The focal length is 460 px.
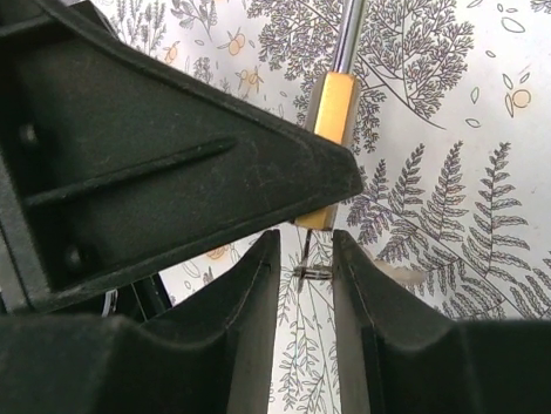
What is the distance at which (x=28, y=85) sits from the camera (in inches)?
4.36

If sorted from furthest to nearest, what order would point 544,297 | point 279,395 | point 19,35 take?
1. point 279,395
2. point 544,297
3. point 19,35

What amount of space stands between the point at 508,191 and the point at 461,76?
55 mm

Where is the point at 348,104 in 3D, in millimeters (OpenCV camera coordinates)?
(21, -29, 127)

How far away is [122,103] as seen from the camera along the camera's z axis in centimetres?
11.4

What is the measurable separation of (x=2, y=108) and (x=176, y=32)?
258mm

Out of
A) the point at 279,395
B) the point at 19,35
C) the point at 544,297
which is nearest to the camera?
the point at 19,35

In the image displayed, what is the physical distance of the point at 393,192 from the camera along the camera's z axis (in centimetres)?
21.6

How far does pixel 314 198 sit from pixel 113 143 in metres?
0.05

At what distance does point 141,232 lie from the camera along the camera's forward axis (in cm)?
11.7

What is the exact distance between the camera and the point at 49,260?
10.3 centimetres

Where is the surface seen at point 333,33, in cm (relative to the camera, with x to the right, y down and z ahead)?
(3.2, -9.4, 24.3)

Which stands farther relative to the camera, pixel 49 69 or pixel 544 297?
pixel 544 297

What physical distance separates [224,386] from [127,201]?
6.6cm

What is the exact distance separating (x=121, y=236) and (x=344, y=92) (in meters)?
0.07

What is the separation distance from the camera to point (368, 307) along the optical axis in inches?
3.35

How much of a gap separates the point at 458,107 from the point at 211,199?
132 mm

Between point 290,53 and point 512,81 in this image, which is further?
point 290,53

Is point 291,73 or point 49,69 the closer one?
point 49,69

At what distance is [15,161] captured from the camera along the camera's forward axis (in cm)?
10.2

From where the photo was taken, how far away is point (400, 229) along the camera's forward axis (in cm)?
21.3

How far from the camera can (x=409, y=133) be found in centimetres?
21.2

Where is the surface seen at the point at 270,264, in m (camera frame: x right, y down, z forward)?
(-0.001, 0.014, 0.117)
